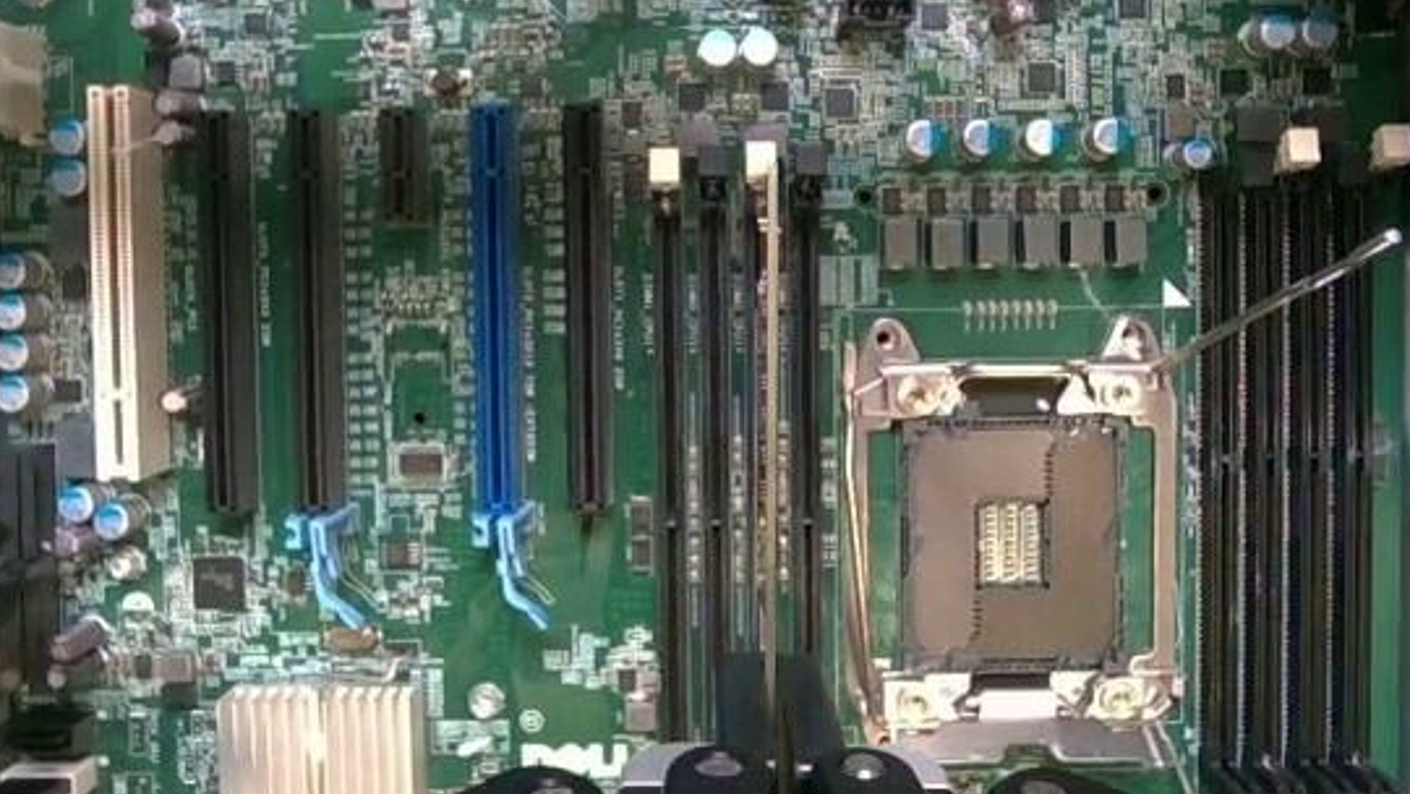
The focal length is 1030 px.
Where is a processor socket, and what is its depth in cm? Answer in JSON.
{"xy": [1009, 536], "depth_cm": 23.7}
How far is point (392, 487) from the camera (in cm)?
23.9
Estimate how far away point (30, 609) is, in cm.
22.8
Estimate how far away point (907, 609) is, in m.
0.237
